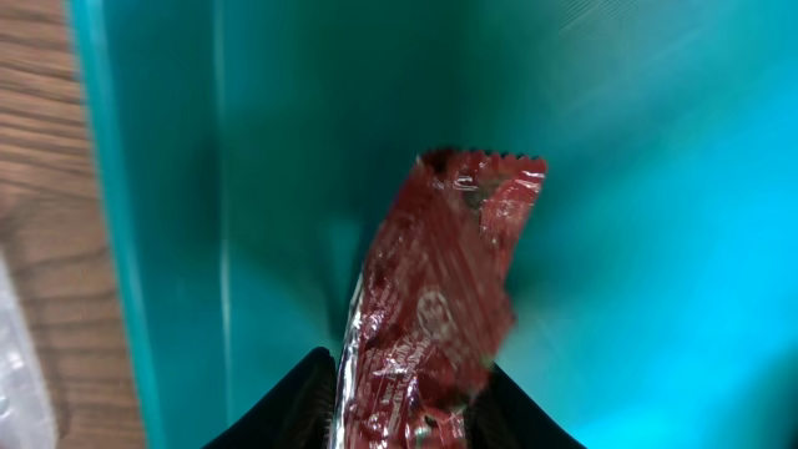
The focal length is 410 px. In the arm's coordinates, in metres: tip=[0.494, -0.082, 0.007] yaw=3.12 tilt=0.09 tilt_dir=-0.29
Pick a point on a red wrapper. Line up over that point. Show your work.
Red wrapper: at (430, 313)
Where the gripper would land: (396, 369)
Error right in the picture ≈ 0.008 m
Error up in the picture ≈ 0.021 m
Picture right, in the arm's axes = (cos(yaw), sin(yaw)) = (cos(3.12), sin(3.12)) = (-1.000, 0.022)
Picture up, in the arm's axes = (-sin(yaw), cos(yaw)) = (-0.022, -1.000)
Move = error right × picture right + error up × picture up = 0.008 × (-1.000, 0.022) + 0.021 × (-0.022, -1.000) = (-0.008, -0.021) m
New position = tip + move = (0.494, -0.082) + (-0.008, -0.021) = (0.486, -0.103) m
Distance to move = √((-0.008)² + (-0.021)²) = 0.022 m
Lined up before the move (within 0.02 m)? 0.022 ≥ 0.02, so no
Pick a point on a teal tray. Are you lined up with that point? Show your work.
Teal tray: at (269, 104)
Where the gripper would land: (396, 369)
Error right in the picture ≈ -0.027 m
Error up in the picture ≈ 0.058 m
Picture right, in the arm's axes = (cos(yaw), sin(yaw)) = (cos(3.12), sin(3.12)) = (-1.000, 0.022)
Picture up, in the arm's axes = (-sin(yaw), cos(yaw)) = (-0.022, -1.000)
Move = error right × picture right + error up × picture up = -0.027 × (-1.000, 0.022) + 0.058 × (-0.022, -1.000) = (0.026, -0.059) m
New position = tip + move = (0.494, -0.082) + (0.026, -0.059) = (0.520, -0.141) m
Distance to move = √(0.026² + (-0.059)²) = 0.064 m
Lined up (within 0.02 m)? 0.064 ≥ 0.02, so no
